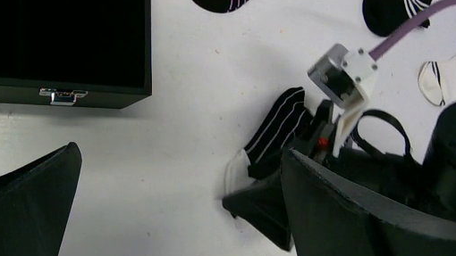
Q: Does the TCP fall short of the latch at (63,97) after 5 in along its heading? Yes or no?
A: no
Q: Is the latch at (63,97) located at the right of the gripper, in this picture? Yes or no?
A: no
